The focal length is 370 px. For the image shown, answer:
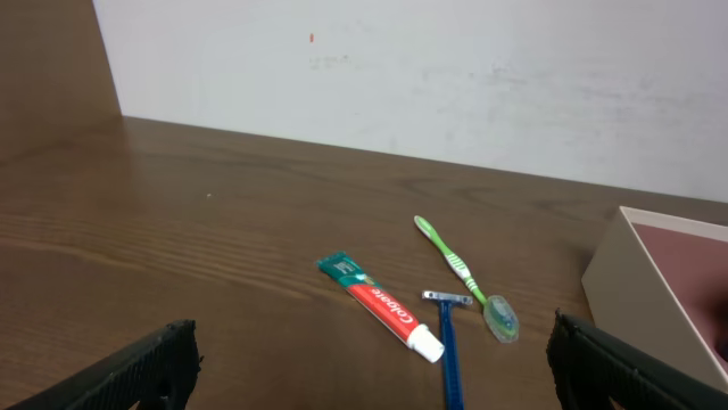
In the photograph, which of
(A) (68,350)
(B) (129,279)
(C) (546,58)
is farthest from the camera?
(C) (546,58)

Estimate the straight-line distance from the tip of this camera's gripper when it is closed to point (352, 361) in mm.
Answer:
201

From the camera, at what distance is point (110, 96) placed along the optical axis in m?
0.651

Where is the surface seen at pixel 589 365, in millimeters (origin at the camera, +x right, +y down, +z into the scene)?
(44, 32, 73)

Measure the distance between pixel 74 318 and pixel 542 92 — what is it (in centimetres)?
60.9

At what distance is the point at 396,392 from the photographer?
0.853ft

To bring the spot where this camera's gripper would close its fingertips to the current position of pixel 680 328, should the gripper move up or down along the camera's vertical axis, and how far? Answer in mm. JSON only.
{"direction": "down", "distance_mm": 40}

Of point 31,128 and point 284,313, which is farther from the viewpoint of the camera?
point 31,128

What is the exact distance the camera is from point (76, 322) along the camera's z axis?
287 mm

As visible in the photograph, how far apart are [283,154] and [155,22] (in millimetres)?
291

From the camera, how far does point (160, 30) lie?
58.5cm

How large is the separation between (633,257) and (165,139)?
25.41 inches

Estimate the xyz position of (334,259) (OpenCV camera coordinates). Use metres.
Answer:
(-0.032, 0.052, 0.363)

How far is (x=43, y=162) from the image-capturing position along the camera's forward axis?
50.6 cm

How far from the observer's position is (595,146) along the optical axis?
22.54 inches

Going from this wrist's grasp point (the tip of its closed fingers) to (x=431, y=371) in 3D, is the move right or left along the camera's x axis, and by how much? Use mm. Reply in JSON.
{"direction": "right", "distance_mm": 49}

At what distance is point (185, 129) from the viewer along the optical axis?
25.61 inches

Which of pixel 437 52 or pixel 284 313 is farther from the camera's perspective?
pixel 437 52

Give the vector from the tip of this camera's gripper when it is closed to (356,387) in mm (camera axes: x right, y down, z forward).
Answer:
(-7, 95, 165)

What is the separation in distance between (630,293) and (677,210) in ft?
1.211

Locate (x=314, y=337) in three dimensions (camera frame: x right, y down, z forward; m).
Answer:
(-0.042, 0.105, 0.294)

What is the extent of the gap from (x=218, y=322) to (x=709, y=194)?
73.4cm

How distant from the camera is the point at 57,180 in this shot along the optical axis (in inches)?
18.43

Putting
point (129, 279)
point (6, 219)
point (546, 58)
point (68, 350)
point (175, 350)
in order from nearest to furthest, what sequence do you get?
point (175, 350) < point (68, 350) < point (129, 279) < point (6, 219) < point (546, 58)

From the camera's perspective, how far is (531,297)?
35.6cm

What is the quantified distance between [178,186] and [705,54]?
0.722 meters

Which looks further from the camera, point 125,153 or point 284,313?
point 125,153
